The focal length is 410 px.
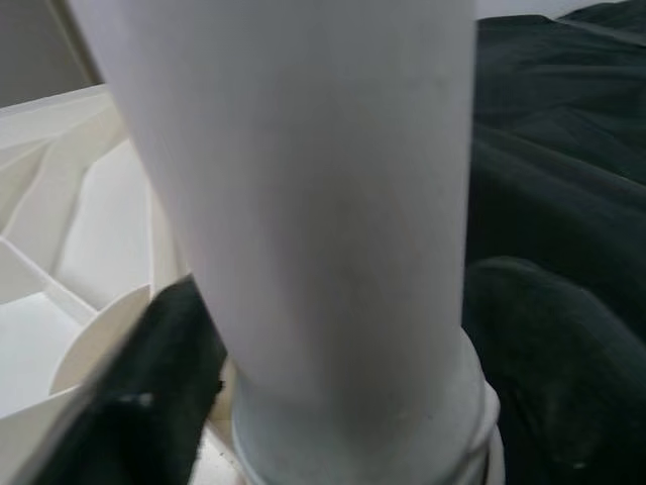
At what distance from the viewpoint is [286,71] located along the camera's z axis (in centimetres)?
4.1

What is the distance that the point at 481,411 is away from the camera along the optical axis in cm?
6.8

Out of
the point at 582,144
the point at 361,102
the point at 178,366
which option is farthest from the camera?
the point at 582,144

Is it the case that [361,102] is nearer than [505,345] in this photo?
Yes

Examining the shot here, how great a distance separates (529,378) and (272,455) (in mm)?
45

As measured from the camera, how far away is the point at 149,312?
2.71 inches

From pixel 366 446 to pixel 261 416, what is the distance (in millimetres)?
17

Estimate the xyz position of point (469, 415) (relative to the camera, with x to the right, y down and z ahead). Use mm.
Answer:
(24, 29, 66)

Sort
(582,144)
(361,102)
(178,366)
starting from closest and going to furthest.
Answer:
(361,102) < (178,366) < (582,144)

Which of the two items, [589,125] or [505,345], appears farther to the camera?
[589,125]

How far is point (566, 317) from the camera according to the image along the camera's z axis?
6.6cm

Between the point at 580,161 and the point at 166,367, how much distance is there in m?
0.243

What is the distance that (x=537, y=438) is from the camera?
0.066 meters

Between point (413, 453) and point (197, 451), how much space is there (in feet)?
0.114

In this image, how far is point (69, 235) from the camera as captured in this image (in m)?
0.229

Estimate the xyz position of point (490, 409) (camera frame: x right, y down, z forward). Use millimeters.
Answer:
(29, 29, 69)

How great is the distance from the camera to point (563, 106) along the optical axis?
303mm

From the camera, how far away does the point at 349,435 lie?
0.200 ft

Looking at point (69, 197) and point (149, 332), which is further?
point (69, 197)

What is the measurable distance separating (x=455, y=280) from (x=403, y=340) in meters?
0.012

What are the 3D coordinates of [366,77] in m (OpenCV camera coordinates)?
(0.005, -0.017, 0.043)

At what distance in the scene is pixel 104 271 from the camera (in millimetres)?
198
